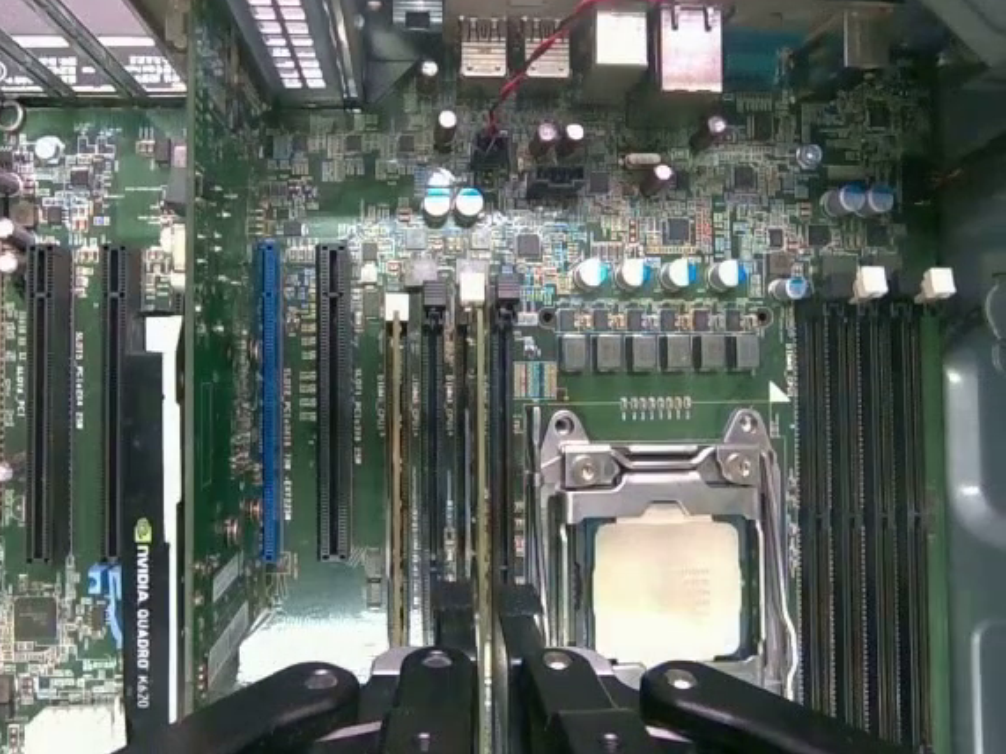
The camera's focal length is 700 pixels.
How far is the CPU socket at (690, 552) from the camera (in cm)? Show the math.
Actual size ~ 7.5 cm
Endpoints: (531, 552), (784, 552)
Size in pixels = 784 - 531 = 253 px
Depth = focal length * actual size / size in pixels = 700 * 7.5 / 253 = 20.8 cm
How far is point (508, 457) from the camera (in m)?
0.20
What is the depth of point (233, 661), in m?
0.16
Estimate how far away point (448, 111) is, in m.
0.20
